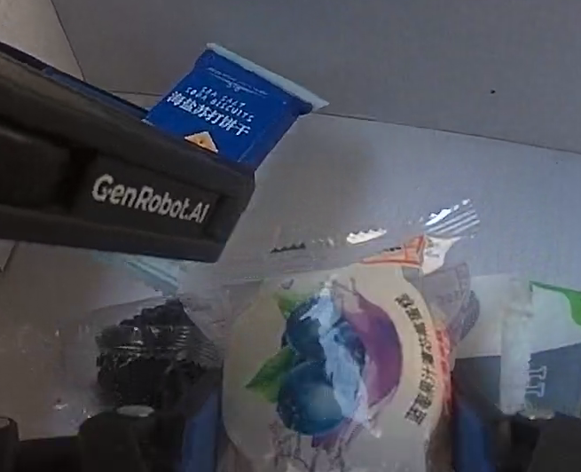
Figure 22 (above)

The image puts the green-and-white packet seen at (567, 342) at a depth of 14.6 cm.
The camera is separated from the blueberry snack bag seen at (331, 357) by 12.1 cm.
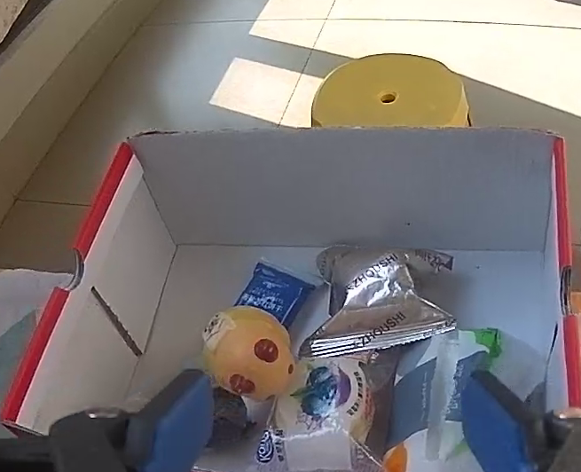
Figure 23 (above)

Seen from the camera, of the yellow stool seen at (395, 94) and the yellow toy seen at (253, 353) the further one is the yellow stool.
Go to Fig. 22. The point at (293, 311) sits 12.9 cm from the camera.
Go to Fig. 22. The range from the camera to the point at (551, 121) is 23.6 cm.
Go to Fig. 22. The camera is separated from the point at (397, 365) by 11.8 cm.
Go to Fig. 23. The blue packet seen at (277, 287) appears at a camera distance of 43.9 cm.
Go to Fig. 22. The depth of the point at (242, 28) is 24.2 cm.
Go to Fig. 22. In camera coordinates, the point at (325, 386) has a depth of 11.8 cm.
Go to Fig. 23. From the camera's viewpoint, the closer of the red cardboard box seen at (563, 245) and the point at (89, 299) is the red cardboard box seen at (563, 245).
